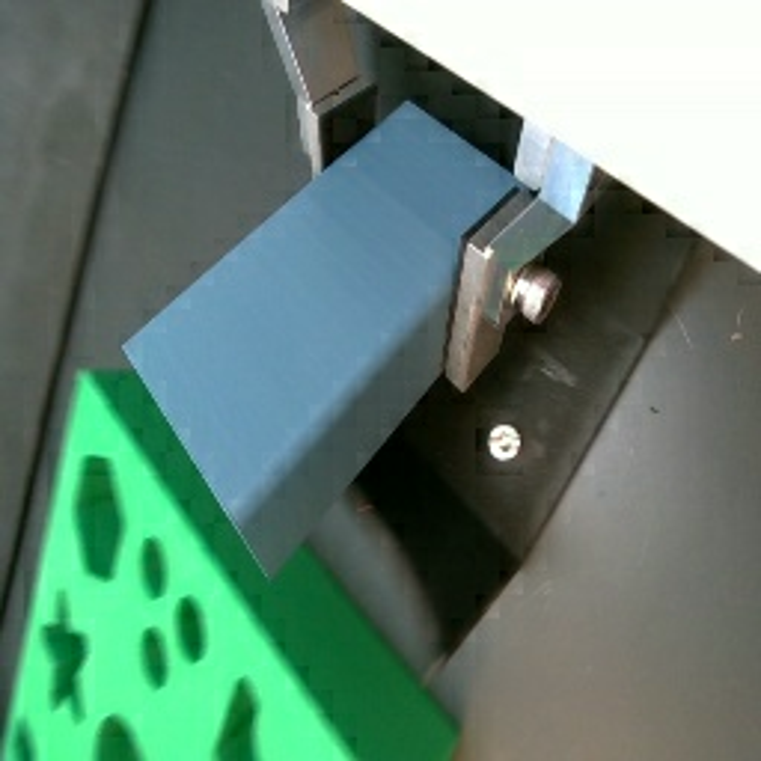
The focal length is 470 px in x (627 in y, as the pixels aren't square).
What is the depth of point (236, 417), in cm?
10.9
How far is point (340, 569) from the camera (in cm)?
21.8
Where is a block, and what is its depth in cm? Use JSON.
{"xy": [298, 355], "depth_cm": 11.6}
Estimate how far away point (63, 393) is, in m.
0.363
